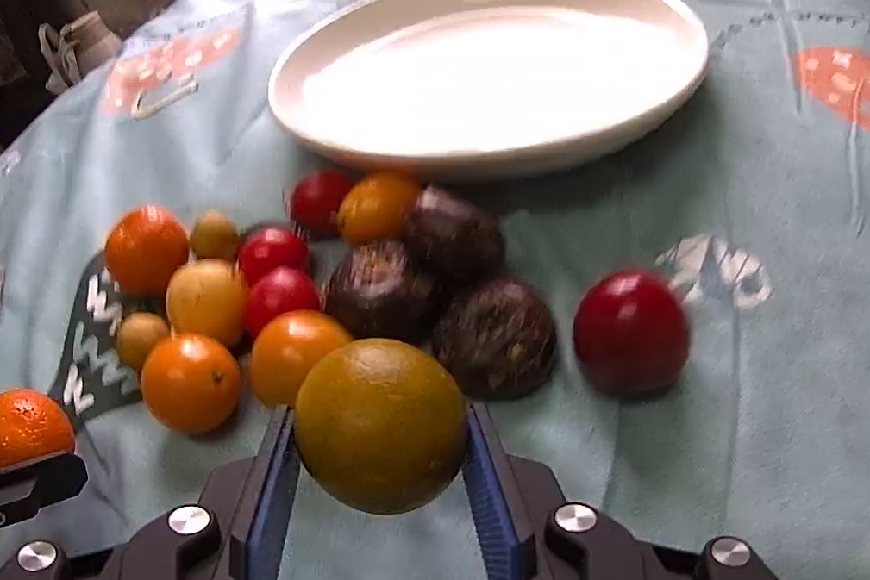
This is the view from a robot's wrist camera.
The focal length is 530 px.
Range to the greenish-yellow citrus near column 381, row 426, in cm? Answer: 10.3
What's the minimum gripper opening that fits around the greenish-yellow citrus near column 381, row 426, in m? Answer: 0.037
